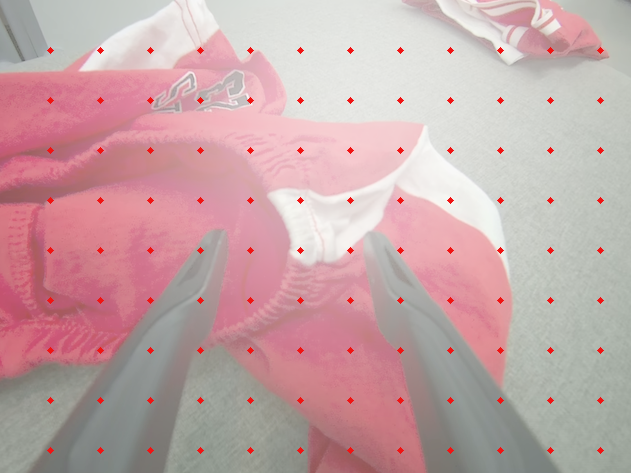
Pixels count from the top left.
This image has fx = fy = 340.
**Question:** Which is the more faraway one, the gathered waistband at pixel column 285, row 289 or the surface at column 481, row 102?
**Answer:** Probably the surface at column 481, row 102.

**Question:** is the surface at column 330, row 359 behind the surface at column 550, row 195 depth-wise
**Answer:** no

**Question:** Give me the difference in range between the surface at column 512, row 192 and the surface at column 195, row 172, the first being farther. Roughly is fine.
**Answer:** Around 3 in, I think.

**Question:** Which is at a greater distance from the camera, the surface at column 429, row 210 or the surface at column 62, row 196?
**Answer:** That would be the surface at column 429, row 210.

